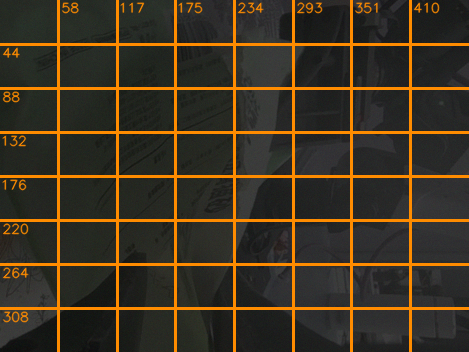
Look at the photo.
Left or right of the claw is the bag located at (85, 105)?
Left.
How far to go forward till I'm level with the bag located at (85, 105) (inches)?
~2.0 inches.
